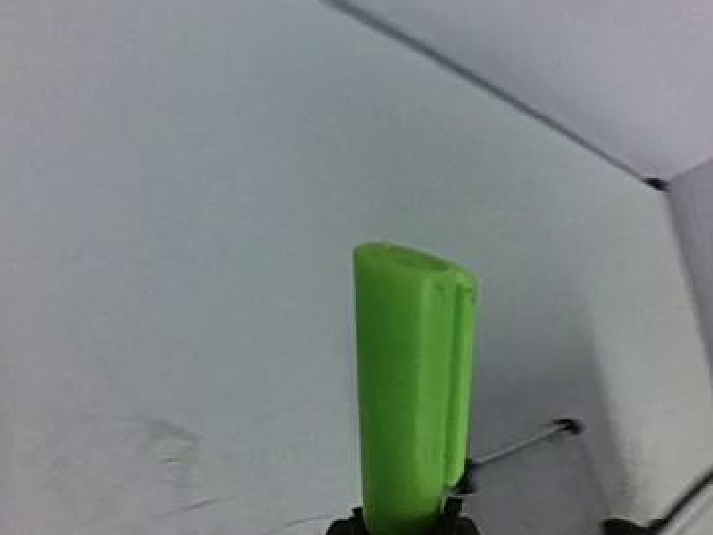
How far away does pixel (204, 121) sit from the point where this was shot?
about 16.3 inches
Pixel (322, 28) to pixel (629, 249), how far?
about 18.6 inches
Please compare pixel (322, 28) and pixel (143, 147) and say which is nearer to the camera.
pixel (143, 147)
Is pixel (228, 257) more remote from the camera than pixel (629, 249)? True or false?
false
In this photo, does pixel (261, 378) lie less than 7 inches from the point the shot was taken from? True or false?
false
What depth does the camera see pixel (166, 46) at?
about 16.2 inches
